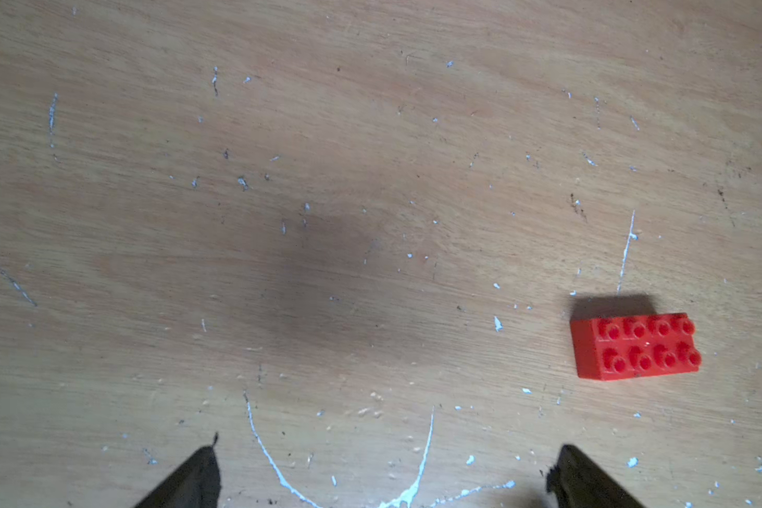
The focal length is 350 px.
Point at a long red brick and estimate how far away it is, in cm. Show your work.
Position in the image: (636, 345)
Opposite edges: (574, 352), (694, 342)
Apparent size = √((694 - 574)² + (352 - 342)²) = 120 px
Real size ≈ 6.8 cm
Distance = focal length · real size / apparent size = 350 · 6.8 / 120 = 19.8 cm
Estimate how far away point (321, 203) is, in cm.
20.3
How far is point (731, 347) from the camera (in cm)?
23.0
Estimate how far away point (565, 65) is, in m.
0.25
